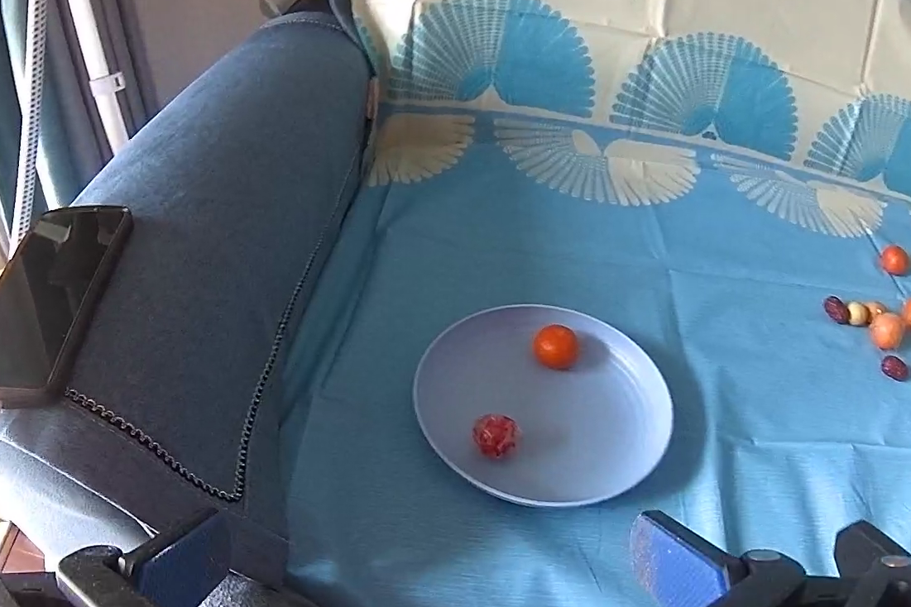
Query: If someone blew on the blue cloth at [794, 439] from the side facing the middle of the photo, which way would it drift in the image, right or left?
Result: right
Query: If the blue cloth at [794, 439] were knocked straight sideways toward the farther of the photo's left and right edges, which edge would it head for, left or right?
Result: left
